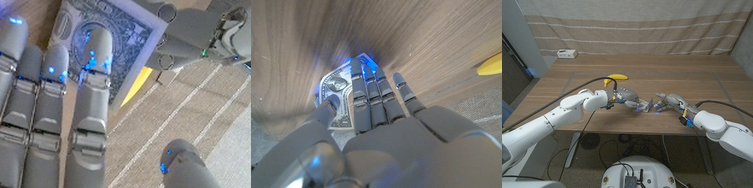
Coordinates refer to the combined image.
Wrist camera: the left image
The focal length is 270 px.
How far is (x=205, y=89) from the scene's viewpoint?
1.12 meters

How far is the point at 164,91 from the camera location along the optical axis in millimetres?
1035

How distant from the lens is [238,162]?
0.94m

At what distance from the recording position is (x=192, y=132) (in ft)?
3.13

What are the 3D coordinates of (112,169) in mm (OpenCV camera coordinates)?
(-39, 207, 791)

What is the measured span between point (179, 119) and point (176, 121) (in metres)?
0.01

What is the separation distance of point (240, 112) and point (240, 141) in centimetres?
12.6

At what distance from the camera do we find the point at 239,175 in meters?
0.92

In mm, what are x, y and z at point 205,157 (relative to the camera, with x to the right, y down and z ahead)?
(243, 191, 914)

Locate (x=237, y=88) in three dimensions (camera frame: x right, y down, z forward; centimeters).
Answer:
(41.2, -0.6, 119.0)

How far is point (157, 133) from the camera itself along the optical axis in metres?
0.91

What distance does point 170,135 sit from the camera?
921mm

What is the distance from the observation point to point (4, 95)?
11.5cm

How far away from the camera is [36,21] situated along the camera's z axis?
18.5cm
